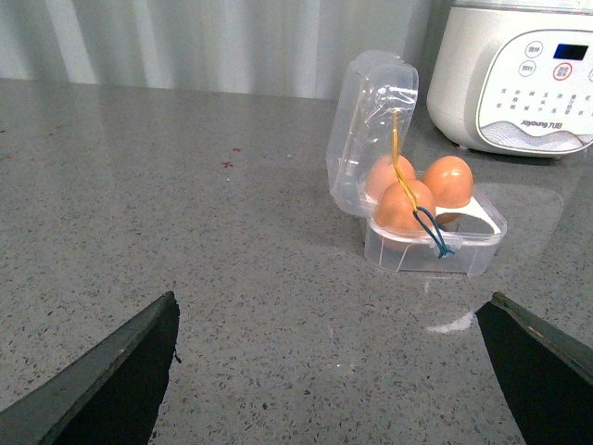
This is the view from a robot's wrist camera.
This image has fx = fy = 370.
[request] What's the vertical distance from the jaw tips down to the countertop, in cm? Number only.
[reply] 9.6
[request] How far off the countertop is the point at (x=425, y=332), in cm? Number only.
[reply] 0.0
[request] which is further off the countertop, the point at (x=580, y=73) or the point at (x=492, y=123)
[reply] point at (x=580, y=73)
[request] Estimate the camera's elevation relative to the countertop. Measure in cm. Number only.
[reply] 16.8
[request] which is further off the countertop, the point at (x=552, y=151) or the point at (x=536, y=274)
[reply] point at (x=552, y=151)
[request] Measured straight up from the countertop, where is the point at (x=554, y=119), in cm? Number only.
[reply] 6.4
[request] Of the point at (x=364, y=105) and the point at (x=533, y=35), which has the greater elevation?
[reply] point at (x=533, y=35)
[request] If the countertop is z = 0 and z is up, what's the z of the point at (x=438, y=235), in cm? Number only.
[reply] 3.7
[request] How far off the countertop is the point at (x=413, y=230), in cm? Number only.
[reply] 3.6
